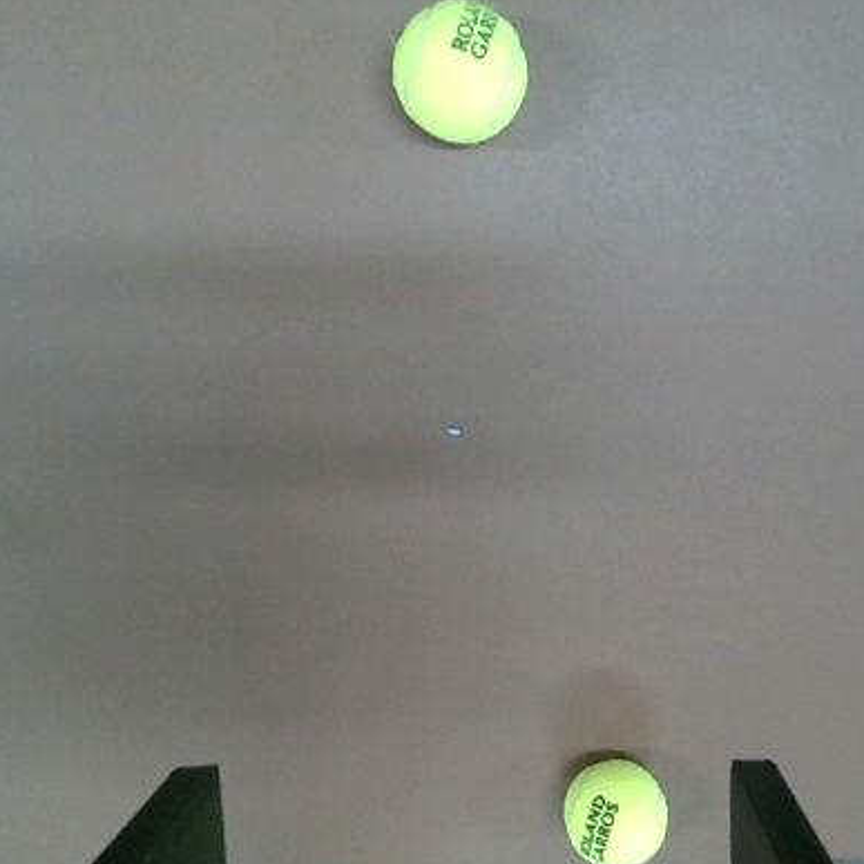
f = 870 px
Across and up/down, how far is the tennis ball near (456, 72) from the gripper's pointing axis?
2.4 cm left / 21.8 cm up

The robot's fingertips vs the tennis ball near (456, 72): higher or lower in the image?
lower

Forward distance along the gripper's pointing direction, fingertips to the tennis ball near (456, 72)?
28.3 cm

